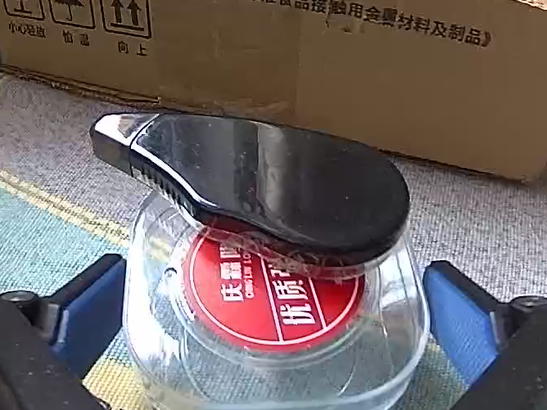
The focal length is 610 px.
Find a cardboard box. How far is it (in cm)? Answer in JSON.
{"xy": [405, 59], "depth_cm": 20.2}
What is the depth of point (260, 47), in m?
0.215
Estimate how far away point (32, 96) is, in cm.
25.1
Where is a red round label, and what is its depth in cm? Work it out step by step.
Pixel: (255, 303)
Opposite edges: (185, 280), (348, 323)
Size in the image = √((348 − 185)² + (323 − 280)²) = 169 px
Real size ≈ 3.7 cm
Distance = focal length × real size ÷ size in the image = 610 × 3.7 ÷ 169 = 13.4 cm
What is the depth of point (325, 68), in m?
0.213
